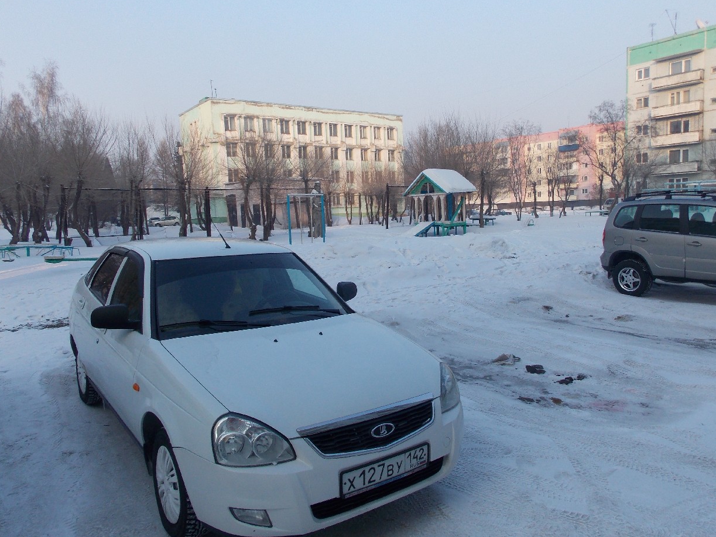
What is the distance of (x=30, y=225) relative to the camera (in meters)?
31.2

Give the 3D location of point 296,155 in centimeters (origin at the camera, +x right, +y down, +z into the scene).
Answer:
(-685, -1268, 6033)

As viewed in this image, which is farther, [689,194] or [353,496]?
[689,194]

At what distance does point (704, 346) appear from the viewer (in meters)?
6.50

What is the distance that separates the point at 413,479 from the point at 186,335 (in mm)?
1672

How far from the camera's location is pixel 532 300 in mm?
9620

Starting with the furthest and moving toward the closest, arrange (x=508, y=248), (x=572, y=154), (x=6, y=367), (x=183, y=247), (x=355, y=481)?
(x=572, y=154)
(x=508, y=248)
(x=6, y=367)
(x=183, y=247)
(x=355, y=481)

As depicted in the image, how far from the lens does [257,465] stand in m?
2.60

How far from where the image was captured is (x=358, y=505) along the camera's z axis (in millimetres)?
2752

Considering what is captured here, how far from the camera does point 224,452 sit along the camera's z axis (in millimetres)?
2634

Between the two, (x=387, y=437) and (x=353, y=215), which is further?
(x=353, y=215)

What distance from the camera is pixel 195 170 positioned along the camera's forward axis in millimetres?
32300

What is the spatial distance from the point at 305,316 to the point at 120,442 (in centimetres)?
188

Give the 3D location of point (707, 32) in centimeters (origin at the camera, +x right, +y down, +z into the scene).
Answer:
(3388, -2287, 5046)

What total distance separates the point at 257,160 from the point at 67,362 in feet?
83.6

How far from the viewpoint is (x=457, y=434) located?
317 centimetres

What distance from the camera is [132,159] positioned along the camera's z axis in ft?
103

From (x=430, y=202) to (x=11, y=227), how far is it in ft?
84.3

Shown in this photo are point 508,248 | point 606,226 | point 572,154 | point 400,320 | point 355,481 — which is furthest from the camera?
point 572,154

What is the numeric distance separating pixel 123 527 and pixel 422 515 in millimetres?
1754

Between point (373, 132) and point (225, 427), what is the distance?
230ft

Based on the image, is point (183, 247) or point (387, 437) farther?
point (183, 247)

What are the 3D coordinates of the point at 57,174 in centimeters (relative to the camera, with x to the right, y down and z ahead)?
(-1496, -469, 2736)
